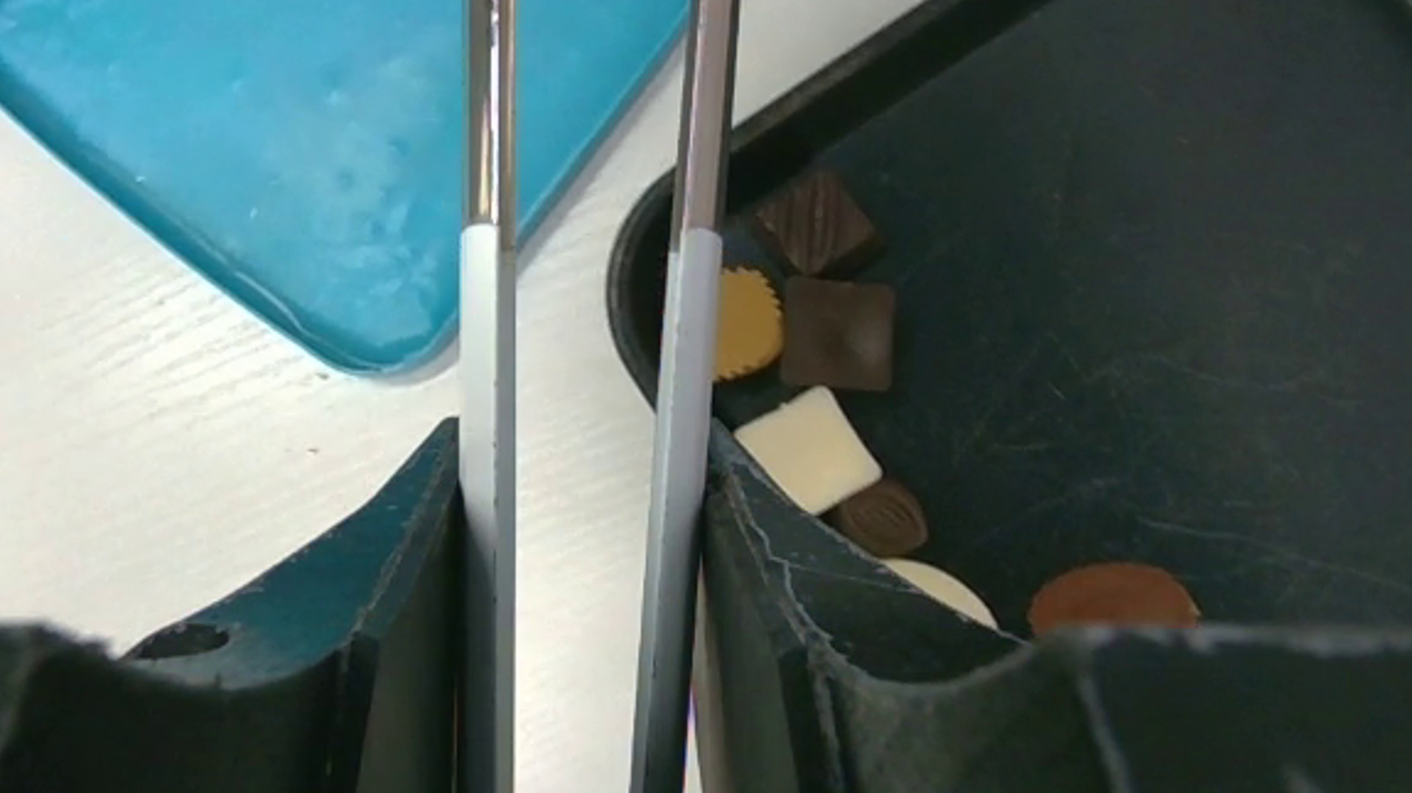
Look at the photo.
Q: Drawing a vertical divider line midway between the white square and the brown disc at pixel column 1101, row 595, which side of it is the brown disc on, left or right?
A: right
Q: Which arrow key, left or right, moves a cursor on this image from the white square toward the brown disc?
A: right
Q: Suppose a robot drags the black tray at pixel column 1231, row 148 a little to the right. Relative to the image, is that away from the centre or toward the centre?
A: away from the centre
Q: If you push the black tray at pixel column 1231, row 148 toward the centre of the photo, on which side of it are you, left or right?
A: right
